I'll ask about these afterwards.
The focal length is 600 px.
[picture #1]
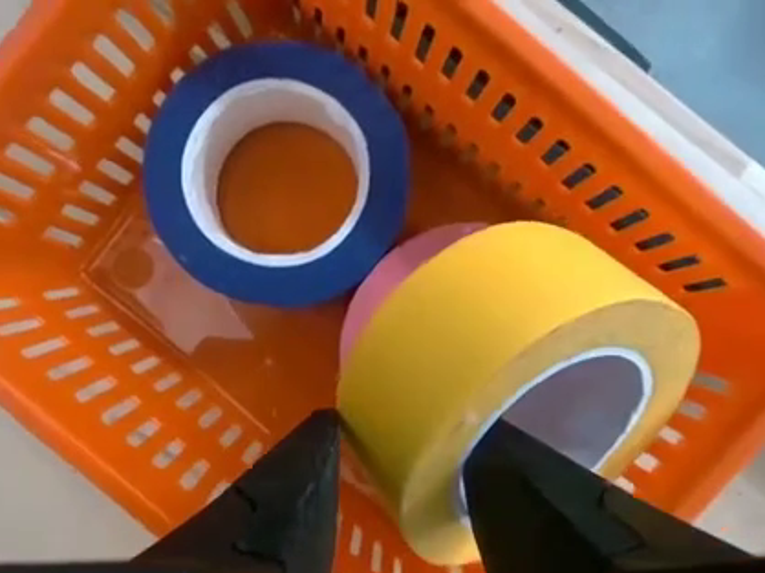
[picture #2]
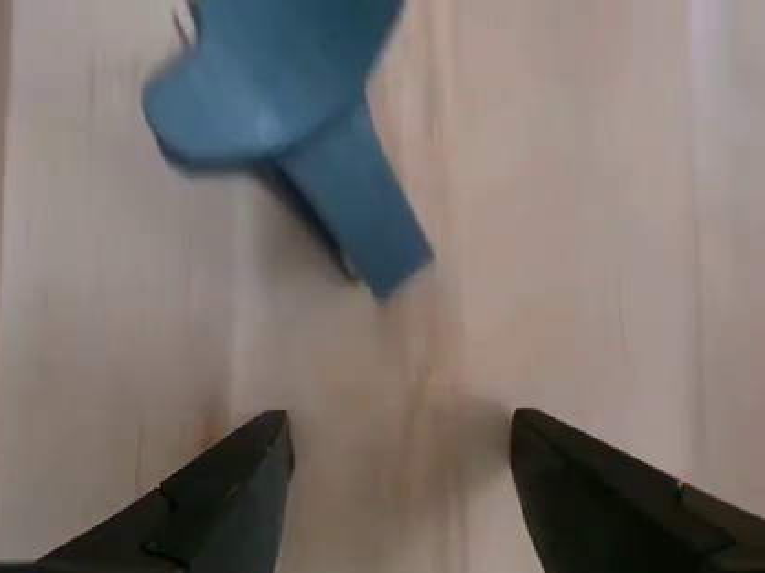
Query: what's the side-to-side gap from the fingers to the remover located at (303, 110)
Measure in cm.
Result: left by 2cm
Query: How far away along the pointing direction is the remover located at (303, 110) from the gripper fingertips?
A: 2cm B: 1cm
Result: B
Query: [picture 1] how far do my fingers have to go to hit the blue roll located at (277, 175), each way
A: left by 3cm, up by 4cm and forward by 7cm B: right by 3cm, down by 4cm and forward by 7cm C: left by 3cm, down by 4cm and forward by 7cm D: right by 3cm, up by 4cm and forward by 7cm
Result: A
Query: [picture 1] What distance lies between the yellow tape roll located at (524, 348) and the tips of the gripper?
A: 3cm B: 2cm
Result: A
